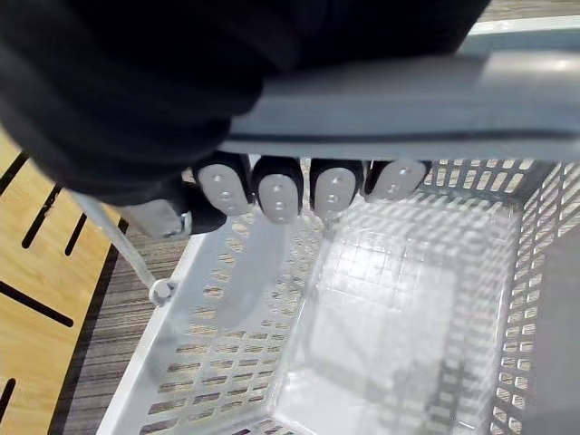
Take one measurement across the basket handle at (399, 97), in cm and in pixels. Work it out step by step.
Physical size ≈ 1.9 cm
Edges: (399, 62), (399, 158)
Size in pixels = 158 - 62 = 96 px
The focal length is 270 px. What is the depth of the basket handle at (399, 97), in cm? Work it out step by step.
Depth = focal length × physical size / size in pixels = 270 × 1.9 / 96 = 5.3 cm
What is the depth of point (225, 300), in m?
0.22
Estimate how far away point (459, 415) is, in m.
0.27
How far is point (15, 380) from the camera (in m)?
0.52
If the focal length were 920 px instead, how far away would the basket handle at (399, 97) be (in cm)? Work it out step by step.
Depth = focal length × physical size / size in pixels = 920 × 1.9 / 96 = 18.2 cm
